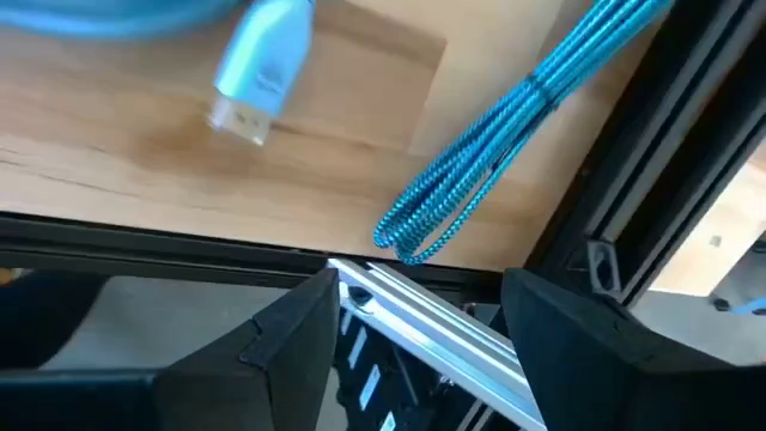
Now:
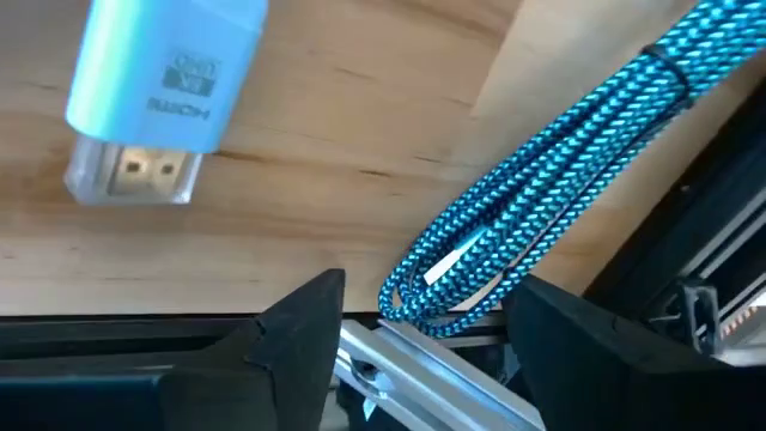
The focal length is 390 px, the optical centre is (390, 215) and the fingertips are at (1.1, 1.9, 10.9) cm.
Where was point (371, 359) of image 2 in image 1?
[365, 286]
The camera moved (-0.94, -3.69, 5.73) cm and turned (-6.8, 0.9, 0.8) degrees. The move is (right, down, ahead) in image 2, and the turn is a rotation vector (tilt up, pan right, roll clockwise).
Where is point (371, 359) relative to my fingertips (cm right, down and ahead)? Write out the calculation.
Match in image 1: (365, 286)
Lens distortion: small
Corrected for the turn = (365, 286) rotated by (6.8, -0.9, -0.8) degrees = (360, 239)
Shift in y = 239 - 359 = -120 px
Pixels from centre = 239 - 215 = 24 px
Depth = (focal length * move down - pixels from centre * move ahead) / shift = (390 * (-3.69) - 24 * 5.73) / (-120) = (-1439.1 - 137.52) / (-120) = -1576.62 / (-120) = 13.1 cm
Right of the camera = (x - centre x) * depth / focal length = (371 - 390) * 13.1 / 390 = -0.6 cm
Down from the camera = (y - centre y) * depth / focal length = (359 - 215) * 13.1 / 390 = 4.8 cm
Offset = (right, down, depth) - fingertips = (-0.6, 4.8, 13.1) - (1.1, 1.9, 10.9) = (-1.7, 2.9, 2.2) cm
Would closing now pinch that exact spot? no
